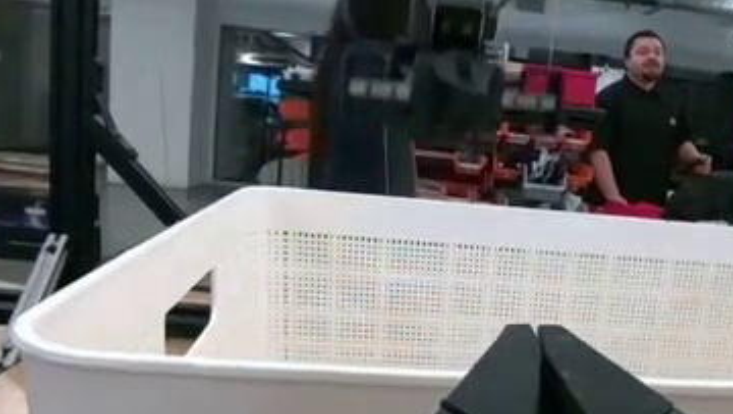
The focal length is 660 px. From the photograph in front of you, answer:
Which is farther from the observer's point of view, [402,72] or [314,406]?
[402,72]

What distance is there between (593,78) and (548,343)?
2.256 m

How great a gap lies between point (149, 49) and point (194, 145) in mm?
742

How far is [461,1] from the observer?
520 mm

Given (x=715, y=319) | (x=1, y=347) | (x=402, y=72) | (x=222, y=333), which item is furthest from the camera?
(x=1, y=347)

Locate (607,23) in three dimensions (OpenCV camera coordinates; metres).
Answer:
(1.720, -1.308, 4.538)

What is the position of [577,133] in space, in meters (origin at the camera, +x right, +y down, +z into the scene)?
(0.729, -0.254, 2.204)

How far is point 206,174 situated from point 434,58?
473.4 centimetres

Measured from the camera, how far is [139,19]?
16.571 ft

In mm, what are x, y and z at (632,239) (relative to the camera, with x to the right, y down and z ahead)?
(173, 21, 407)

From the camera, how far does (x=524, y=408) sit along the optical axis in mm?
71

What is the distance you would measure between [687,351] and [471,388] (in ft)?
1.294

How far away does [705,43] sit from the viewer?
4.444 metres

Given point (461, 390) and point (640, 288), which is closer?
point (461, 390)

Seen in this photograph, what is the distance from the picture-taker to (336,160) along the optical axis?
53.1 centimetres

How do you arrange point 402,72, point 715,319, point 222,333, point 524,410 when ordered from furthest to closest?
point 402,72 > point 715,319 > point 222,333 > point 524,410

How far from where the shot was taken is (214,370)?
0.438ft

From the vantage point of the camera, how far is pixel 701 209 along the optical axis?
8.568 ft

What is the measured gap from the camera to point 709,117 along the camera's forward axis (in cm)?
361.5

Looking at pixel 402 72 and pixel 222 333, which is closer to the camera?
pixel 222 333

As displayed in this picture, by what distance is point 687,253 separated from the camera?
1.332 feet

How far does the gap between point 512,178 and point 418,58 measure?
179.0 cm

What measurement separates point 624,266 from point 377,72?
9.43 inches
